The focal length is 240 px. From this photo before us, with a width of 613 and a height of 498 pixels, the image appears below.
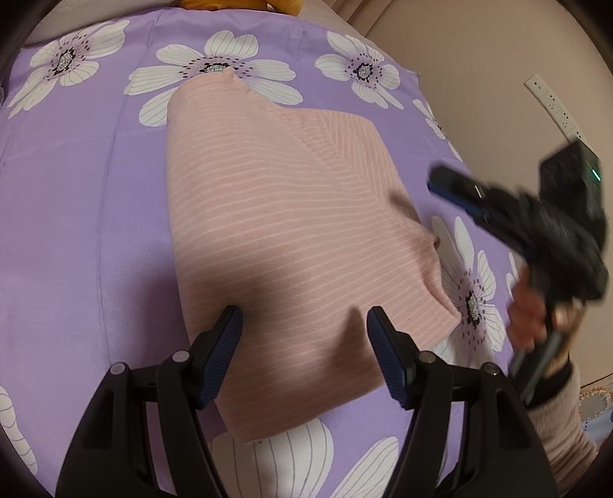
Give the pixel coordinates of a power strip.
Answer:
(555,107)

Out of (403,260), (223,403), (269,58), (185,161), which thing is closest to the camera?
(223,403)

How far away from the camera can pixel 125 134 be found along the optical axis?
14.2cm

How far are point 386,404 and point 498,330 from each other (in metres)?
0.263

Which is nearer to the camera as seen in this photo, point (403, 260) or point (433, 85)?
point (403, 260)

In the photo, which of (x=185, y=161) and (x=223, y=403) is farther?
(x=185, y=161)

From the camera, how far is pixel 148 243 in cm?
12.5

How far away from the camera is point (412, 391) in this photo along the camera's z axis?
0.205 ft

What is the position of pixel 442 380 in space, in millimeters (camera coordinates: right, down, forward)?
(43, 42, 59)

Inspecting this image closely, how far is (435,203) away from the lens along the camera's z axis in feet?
0.974

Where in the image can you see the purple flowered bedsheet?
(84, 214)

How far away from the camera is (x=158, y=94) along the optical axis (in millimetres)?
173

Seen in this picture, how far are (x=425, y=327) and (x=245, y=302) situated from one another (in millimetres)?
129

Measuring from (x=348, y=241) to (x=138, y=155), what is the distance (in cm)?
17.8

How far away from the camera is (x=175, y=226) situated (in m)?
0.116

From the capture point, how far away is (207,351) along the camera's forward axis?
0.074 metres

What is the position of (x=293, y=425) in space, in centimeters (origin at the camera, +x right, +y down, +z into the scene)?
(-0.8, 9.1, 9.8)

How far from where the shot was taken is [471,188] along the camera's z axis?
14.4 cm

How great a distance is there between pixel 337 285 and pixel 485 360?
0.891 feet

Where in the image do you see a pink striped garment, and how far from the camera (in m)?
[283,238], 0.123 m
